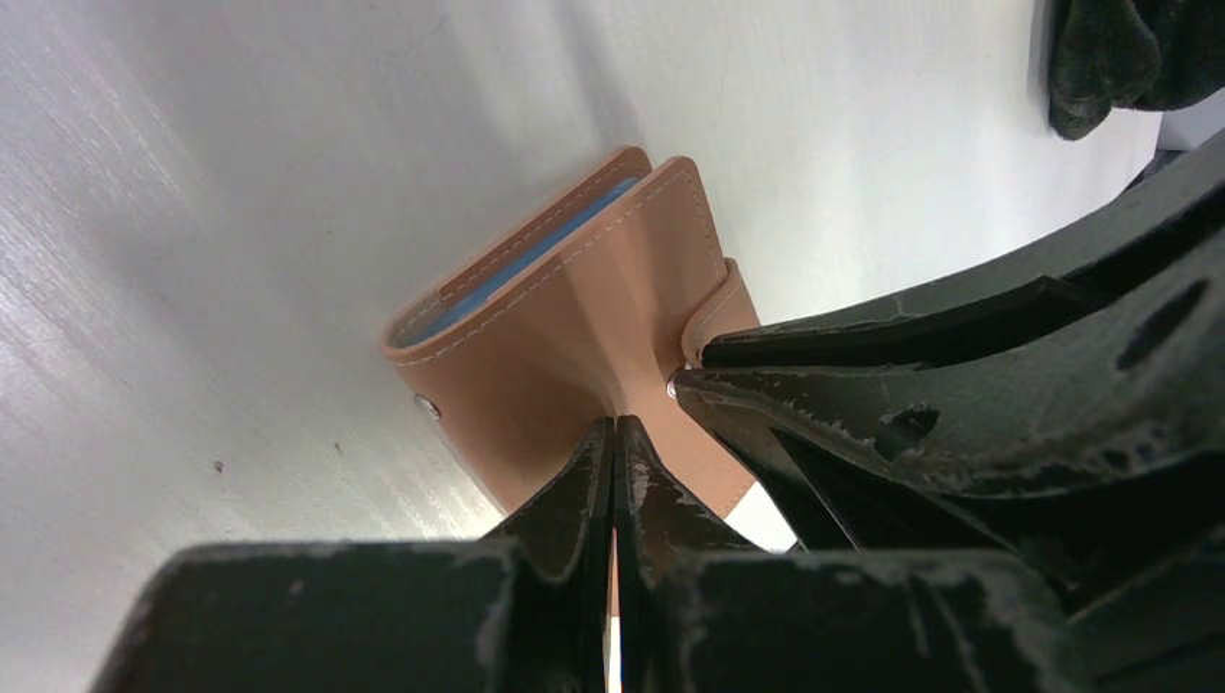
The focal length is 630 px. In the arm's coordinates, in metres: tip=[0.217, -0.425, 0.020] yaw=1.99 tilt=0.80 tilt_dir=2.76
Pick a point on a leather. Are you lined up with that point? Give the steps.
Leather: pixel (564, 354)
Where the gripper would land if it went straight down: (577, 402)
Gap right in the picture ≈ -0.014 m
Gap up in the picture ≈ 0.022 m
Picture right, in the arm's axes = (cos(yaw), sin(yaw)) = (cos(1.99), sin(1.99)) = (-0.407, 0.913)
Picture up, in the arm's axes = (-sin(yaw), cos(yaw)) = (-0.913, -0.407)
Move = gap right × picture right + gap up × picture up = -0.014 × (-0.407, 0.913) + 0.022 × (-0.913, -0.407) = (-0.014, -0.022) m
New position = tip + move = (0.217, -0.425) + (-0.014, -0.022) = (0.203, -0.447) m
Distance to move = √((-0.014)² + (-0.022)²) = 0.026 m
Lined up (within 0.02 m)? 0.026 ≥ 0.02, so no
